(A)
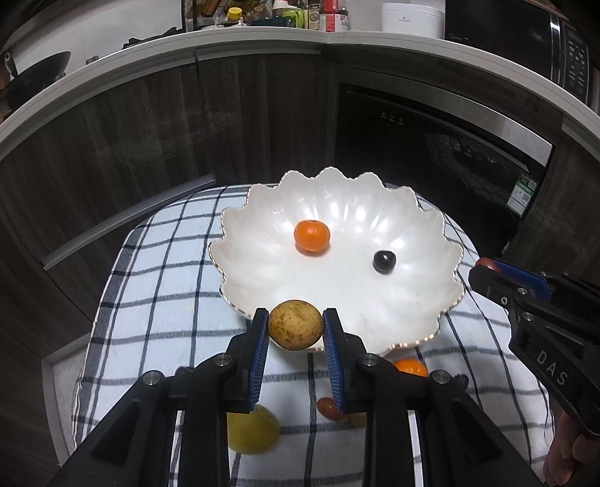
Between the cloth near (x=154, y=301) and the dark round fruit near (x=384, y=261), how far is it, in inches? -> 11.6 inches.
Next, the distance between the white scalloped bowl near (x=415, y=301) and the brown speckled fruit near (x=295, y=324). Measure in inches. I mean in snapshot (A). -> 7.8 inches.
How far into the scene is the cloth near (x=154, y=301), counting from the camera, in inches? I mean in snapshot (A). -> 10.1 inches.
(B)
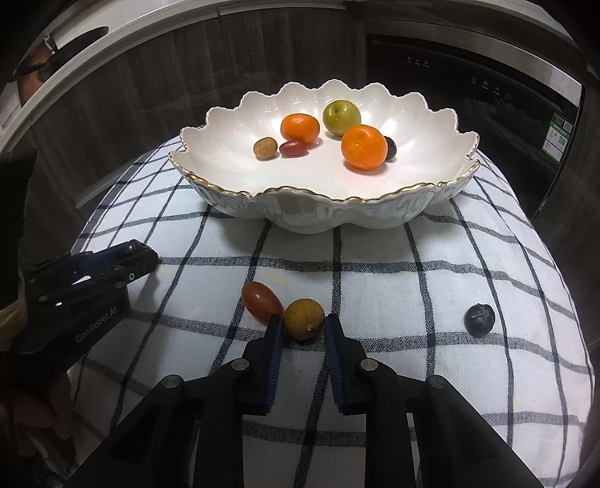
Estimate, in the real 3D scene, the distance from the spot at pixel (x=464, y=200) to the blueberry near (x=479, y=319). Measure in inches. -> 5.2 inches.
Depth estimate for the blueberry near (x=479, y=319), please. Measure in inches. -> 4.2 inches.
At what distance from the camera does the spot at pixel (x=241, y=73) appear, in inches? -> 17.5 inches.
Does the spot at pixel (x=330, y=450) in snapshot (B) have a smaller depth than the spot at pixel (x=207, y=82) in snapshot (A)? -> Yep.
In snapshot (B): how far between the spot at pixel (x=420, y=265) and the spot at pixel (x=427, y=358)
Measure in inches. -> 2.6 inches.
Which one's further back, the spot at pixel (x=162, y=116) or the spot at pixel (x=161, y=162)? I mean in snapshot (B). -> The spot at pixel (x=162, y=116).
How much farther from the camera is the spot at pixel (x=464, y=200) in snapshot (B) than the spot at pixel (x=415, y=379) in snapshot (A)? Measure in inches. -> 4.7 inches.
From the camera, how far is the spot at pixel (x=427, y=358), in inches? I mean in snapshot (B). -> 4.3 inches.
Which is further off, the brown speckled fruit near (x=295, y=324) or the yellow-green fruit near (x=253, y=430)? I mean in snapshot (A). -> The yellow-green fruit.
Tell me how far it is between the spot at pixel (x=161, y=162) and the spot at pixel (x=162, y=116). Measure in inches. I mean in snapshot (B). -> 12.0 inches.
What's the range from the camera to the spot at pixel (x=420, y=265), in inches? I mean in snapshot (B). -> 5.9 inches.
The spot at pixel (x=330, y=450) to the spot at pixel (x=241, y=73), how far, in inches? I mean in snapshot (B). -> 27.8 inches.
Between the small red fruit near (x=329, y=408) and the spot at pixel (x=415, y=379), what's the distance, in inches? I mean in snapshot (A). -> 5.7 inches.
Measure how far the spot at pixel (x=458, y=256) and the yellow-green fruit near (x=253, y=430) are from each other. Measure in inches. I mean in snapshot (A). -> 10.4 inches.
